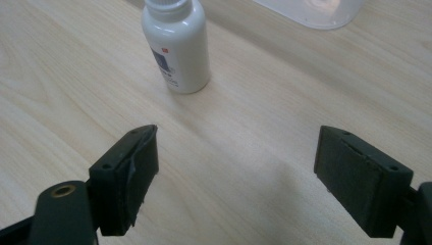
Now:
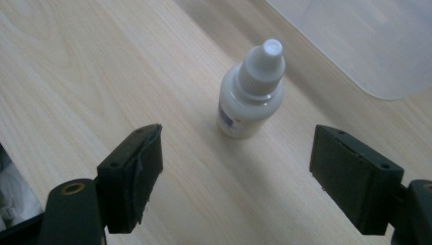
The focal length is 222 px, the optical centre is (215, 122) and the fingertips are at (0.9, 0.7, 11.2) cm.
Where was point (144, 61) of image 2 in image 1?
[85, 47]
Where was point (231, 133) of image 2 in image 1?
[177, 84]
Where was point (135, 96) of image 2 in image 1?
[79, 79]
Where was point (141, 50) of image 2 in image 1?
[81, 38]
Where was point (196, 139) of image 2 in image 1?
[146, 104]
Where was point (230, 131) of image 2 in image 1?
[174, 80]
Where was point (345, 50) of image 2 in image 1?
out of view
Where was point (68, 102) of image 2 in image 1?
[10, 98]
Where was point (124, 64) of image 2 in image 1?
[66, 53]
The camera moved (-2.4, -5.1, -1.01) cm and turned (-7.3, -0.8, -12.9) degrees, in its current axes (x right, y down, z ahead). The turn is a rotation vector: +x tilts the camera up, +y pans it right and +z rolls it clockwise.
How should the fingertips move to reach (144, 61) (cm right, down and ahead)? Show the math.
In image 1: (85, 47)
Lens distortion: small
Without the rotation = (85, 47) rotated by (7.3, 0.8, 12.9) degrees = (106, -14)
Disparity in y = -14 - 61 = -75 px
Pixels from centre = -14 - 122 = -136 px
Depth = (focal length * move down - pixels from centre * move ahead) / disparity = (222 * (-5.1) - (-136) * (-1.01)) / (-75) = (-1132.2 - 137.36) / (-75) = -1269.56 / (-75) = 16.9 cm
Right of the camera = (x - centre x) * depth / focal length = (144 - 215) * 16.9 / 222 = -5.4 cm
Down from the camera = (y - centre y) * depth / focal length = (61 - 122) * 16.9 / 222 = -4.6 cm
Offset = (right, down, depth) - fingertips = (-5.4, -4.6, 16.9) - (0.9, 0.7, 11.2) = (-6.3, -5.3, 5.7) cm
Between the fingers? no
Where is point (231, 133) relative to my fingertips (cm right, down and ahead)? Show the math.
In image 1: (177, 84)
Lens distortion: small
Without the rotation = (177, 84) rotated by (7.3, 0.8, 12.9) degrees = (192, 47)
Disparity in y = 47 - 133 = -86 px
Pixels from centre = 47 - 122 = -75 px
Depth = (focal length * move down - pixels from centre * move ahead) / disparity = (222 * (-5.1) - (-75) * (-1.01)) / (-86) = (-1132.2 - 75.75) / (-86) = -1207.95 / (-86) = 14.0 cm
Right of the camera = (x - centre x) * depth / focal length = (231 - 215) * 14.0 / 222 = 1.0 cm
Down from the camera = (y - centre y) * depth / focal length = (133 - 122) * 14.0 / 222 = 0.7 cm
Offset = (right, down, depth) - fingertips = (1.0, 0.7, 14.0) - (0.9, 0.7, 11.2) = (0.1, 0.0, 2.8) cm
Between the fingers? no
